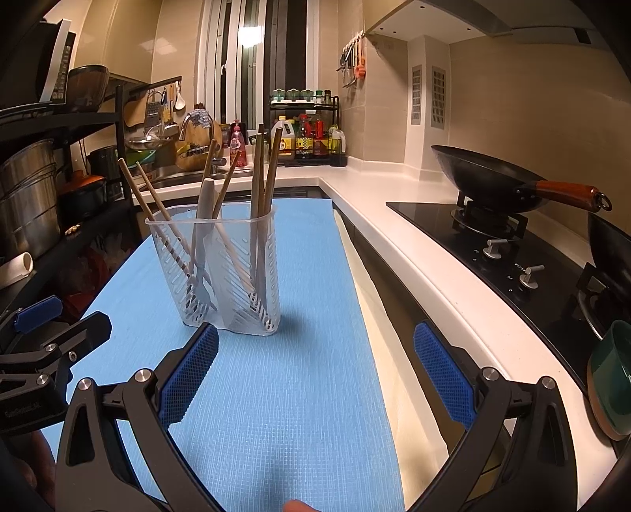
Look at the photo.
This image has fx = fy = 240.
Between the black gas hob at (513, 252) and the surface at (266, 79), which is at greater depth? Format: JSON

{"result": "surface at (266, 79)"}

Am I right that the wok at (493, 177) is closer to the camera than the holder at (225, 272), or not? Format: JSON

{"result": false}

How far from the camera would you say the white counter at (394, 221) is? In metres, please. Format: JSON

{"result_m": 0.496}

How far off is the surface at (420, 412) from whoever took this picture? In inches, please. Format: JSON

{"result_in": 7.5}

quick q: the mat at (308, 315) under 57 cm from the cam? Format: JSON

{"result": true}

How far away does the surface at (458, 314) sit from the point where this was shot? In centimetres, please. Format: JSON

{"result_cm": 23.6}

